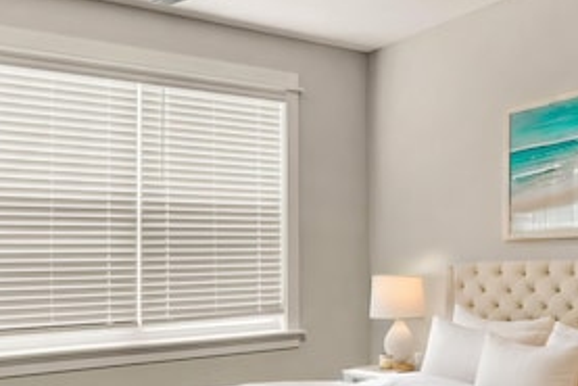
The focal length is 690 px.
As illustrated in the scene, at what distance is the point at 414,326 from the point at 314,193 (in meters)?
1.20

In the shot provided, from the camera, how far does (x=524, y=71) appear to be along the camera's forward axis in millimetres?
4026

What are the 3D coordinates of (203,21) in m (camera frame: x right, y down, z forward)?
(-0.55, -1.09, 4.64)

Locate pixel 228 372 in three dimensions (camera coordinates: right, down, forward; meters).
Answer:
(-0.40, 1.20, 4.51)

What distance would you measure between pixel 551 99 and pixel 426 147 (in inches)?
41.9

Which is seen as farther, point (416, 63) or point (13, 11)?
point (416, 63)

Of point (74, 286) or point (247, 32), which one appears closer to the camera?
point (74, 286)

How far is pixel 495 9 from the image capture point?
4262mm

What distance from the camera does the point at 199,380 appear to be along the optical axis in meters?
4.38

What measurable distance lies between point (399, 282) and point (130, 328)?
175 cm

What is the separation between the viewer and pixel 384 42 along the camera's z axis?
16.7 ft

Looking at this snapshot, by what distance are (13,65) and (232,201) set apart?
61.2 inches

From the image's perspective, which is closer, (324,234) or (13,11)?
(13,11)

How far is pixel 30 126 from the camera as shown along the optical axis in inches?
160

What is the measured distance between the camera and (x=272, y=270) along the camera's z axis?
4840mm

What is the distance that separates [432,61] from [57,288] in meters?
2.82

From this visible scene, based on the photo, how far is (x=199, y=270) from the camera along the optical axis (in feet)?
14.9

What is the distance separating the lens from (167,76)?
14.8 ft

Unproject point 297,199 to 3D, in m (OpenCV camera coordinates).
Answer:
(0.06, 0.06, 4.94)

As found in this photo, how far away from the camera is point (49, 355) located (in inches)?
154

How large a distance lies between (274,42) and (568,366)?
3.03 m
